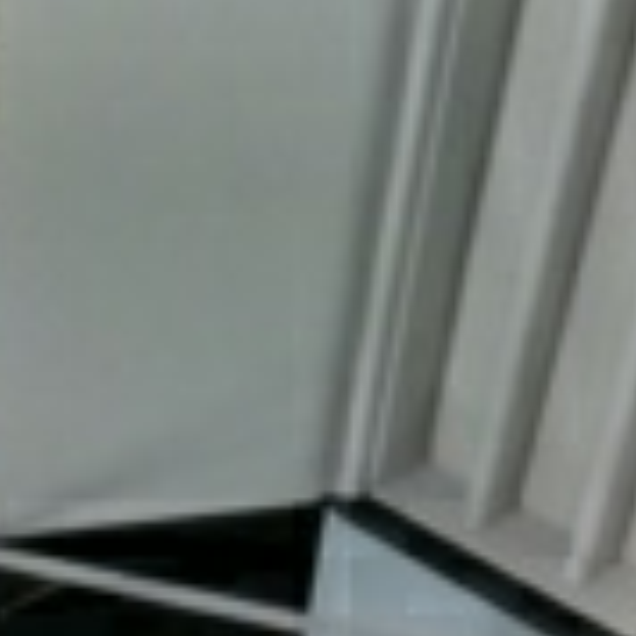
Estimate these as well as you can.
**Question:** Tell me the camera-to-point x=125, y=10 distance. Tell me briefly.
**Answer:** From where the picture was taken, point x=125, y=10 is about 213 mm away.

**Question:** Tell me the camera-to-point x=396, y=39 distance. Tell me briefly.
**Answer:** From where the picture was taken, point x=396, y=39 is about 242 mm away.

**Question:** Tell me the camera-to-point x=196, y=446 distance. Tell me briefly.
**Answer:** From where the picture was taken, point x=196, y=446 is about 258 mm away.

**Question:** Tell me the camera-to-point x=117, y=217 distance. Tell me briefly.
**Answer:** From where the picture was taken, point x=117, y=217 is about 228 mm away.

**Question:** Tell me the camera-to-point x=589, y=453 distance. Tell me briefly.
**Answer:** From where the picture was taken, point x=589, y=453 is about 268 mm away.

